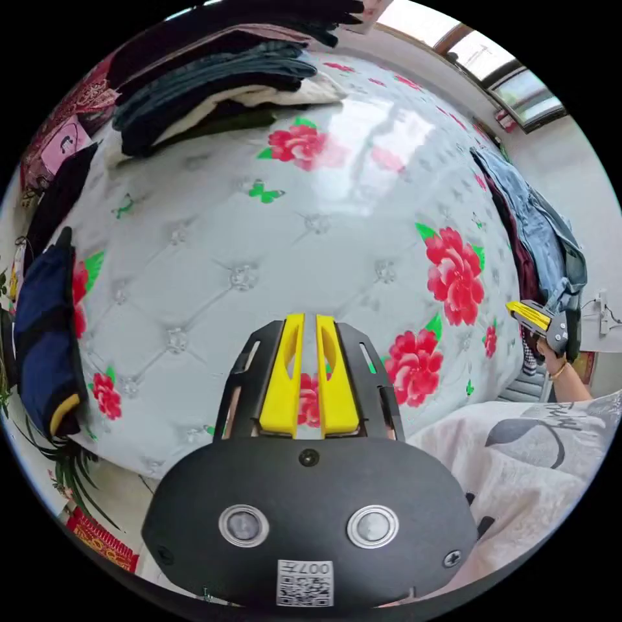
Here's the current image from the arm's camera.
farthest of point 422,426 and point 392,453: point 422,426
point 264,237 depth (from camera): 23 centimeters
point 424,335 vs point 304,409 farther: point 424,335
